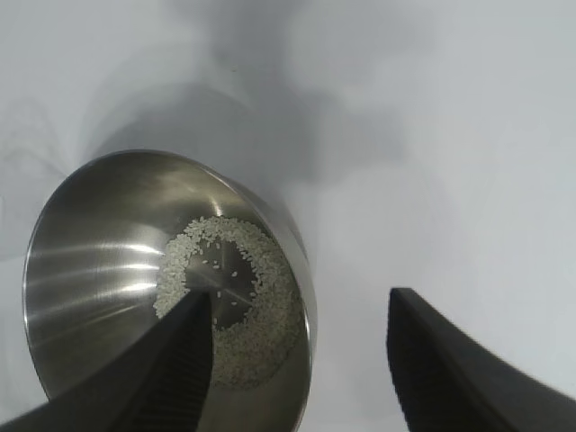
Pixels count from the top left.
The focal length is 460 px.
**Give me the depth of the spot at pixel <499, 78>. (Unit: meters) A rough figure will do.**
Depth: 0.26 m.

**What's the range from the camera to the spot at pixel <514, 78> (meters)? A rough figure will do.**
Looks like 0.26 m.

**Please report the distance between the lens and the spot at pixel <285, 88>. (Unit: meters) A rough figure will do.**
Roughly 0.30 m.

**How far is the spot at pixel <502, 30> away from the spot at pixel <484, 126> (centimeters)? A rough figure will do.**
approx 5 cm

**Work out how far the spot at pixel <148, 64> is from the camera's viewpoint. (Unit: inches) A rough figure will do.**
13 in, roughly.

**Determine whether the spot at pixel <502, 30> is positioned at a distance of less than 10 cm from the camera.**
No.

